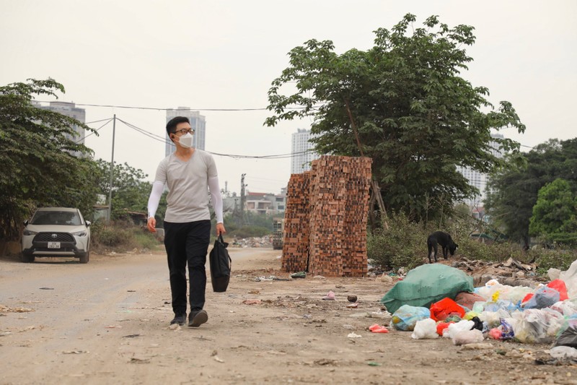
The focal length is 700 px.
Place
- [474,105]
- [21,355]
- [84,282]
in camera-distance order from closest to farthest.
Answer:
[21,355], [84,282], [474,105]

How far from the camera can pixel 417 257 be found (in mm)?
17969

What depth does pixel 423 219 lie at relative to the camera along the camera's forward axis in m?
27.6

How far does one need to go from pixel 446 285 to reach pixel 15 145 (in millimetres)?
16118

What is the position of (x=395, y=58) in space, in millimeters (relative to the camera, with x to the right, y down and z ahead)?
(4042, -5063, 26344)

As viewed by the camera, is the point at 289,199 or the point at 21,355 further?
the point at 289,199

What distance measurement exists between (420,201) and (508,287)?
1911 centimetres

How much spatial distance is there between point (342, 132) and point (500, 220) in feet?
100

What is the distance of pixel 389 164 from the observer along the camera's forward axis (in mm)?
27453

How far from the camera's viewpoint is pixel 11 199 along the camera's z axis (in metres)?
23.4

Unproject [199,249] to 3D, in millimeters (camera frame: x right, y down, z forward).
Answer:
(-851, 545, 6672)

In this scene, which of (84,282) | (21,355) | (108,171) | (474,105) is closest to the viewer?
(21,355)

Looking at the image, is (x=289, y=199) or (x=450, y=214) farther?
(x=450, y=214)

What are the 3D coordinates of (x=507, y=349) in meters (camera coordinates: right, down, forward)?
(1.79, 1.28, 5.70)

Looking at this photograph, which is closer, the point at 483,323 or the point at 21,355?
the point at 21,355

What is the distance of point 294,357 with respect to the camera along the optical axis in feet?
16.7

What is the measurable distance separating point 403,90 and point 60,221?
13358 millimetres

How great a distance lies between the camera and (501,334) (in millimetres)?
6211

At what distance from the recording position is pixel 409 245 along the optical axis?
62.7 ft

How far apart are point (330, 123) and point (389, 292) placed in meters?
21.5

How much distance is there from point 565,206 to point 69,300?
47312 mm

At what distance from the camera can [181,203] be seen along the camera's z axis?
6.71 meters

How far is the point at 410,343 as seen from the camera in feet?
19.8
